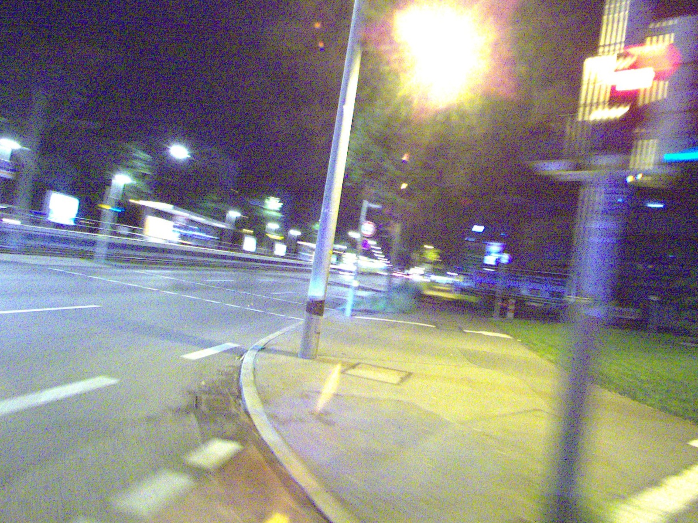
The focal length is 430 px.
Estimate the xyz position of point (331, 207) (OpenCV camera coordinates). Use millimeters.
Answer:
(-276, -845, 7019)

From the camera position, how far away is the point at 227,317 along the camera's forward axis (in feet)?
35.2

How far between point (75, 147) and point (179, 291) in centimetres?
3478

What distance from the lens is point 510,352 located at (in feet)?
32.9

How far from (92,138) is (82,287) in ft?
118

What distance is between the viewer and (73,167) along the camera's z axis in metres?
40.0

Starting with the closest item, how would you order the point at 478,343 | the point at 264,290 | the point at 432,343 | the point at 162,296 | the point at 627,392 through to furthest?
the point at 627,392
the point at 432,343
the point at 478,343
the point at 162,296
the point at 264,290

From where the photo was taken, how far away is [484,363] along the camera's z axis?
8092 mm

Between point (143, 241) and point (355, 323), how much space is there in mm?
25492

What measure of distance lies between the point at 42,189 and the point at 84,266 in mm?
39910

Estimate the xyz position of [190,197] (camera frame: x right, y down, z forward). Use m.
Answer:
(-22.20, -8.63, 61.50)

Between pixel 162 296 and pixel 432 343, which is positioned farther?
pixel 162 296

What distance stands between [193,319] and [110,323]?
6.55 feet

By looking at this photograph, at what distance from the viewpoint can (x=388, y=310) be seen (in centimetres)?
1695

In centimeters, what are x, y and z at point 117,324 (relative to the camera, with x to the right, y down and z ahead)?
(-420, 110, 794)

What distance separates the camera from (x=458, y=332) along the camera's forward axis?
42.9 ft

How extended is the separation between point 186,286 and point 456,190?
12.0 meters

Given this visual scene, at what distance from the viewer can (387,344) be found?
9.20 meters

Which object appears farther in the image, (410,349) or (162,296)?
(162,296)

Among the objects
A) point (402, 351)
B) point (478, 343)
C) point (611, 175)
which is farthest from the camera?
point (478, 343)

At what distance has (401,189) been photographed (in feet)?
64.6

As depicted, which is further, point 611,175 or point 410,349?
point 410,349

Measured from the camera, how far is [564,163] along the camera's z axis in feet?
8.54
